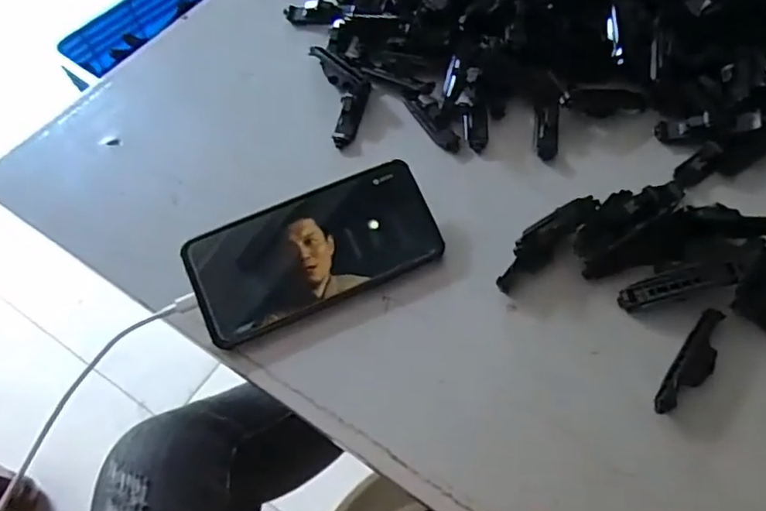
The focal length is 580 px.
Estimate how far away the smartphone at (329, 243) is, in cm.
40.8
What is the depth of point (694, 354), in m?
0.36
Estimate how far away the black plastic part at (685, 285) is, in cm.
39.1
